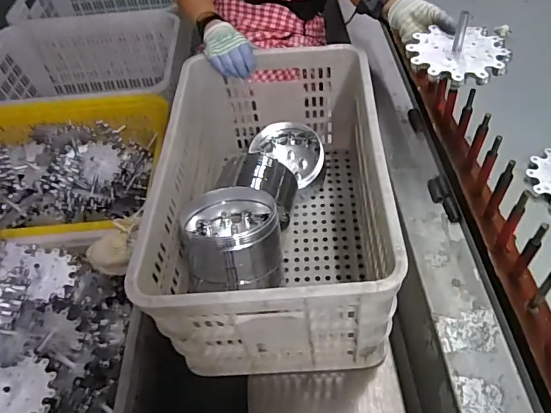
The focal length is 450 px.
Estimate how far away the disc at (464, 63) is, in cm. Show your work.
Edges: (406, 54), (511, 54)
Actual size ≈ 15.9 cm
Apparent size = 511 - 406 = 105 px
Depth = focal length * actual size / apparent size = 450 * 15.9 / 105 = 68.1 cm
